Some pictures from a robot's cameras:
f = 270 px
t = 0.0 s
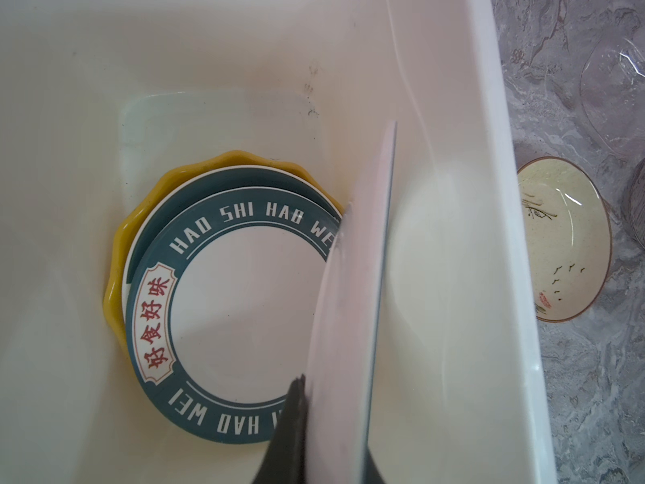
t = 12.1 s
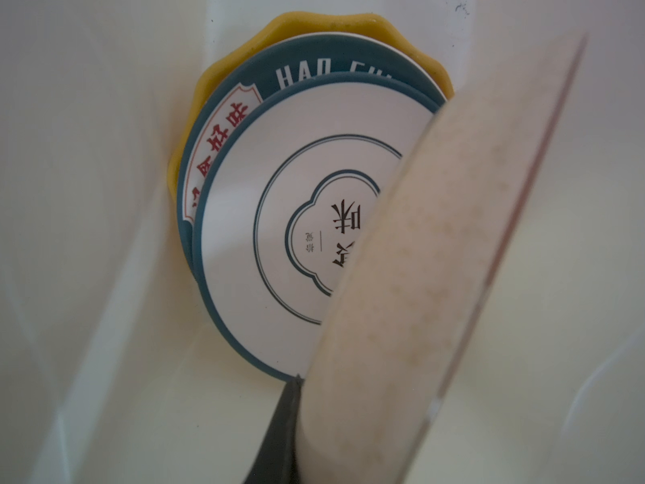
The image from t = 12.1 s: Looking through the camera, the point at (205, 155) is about 14.1 cm away.
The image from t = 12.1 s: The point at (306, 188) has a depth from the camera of 16.0 cm.
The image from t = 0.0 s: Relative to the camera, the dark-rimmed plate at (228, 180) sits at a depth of 19.9 cm.
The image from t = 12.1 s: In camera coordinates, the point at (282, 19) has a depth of 13.9 cm.
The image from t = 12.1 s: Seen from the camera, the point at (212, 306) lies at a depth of 15.3 cm.
